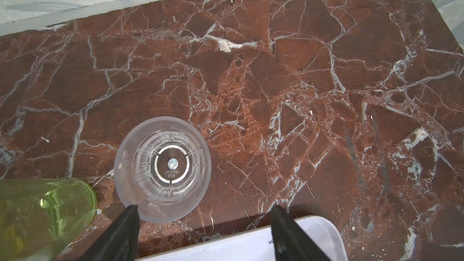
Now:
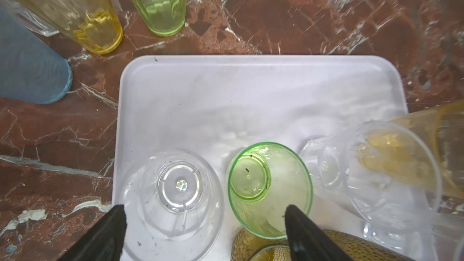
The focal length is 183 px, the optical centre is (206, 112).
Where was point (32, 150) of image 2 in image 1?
out of view
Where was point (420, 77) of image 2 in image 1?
[363, 218]
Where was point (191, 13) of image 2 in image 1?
[104, 194]
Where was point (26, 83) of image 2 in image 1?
out of view
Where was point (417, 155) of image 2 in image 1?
out of view
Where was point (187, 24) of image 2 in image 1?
[100, 210]
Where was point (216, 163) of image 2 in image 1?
out of view
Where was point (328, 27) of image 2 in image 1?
[263, 177]
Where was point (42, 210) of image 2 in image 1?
out of view
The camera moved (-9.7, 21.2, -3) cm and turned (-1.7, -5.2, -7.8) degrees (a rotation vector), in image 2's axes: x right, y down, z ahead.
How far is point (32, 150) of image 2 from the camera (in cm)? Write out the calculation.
Same point in image 1: out of view, so can't triangulate
Estimated depth ≈ 23.0 cm
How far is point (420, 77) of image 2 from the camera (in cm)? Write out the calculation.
Same point in image 1: (363, 218)
Lens distortion: small, but non-square pixels can throw off triangulation
Estimated depth ≈ 27.2 cm
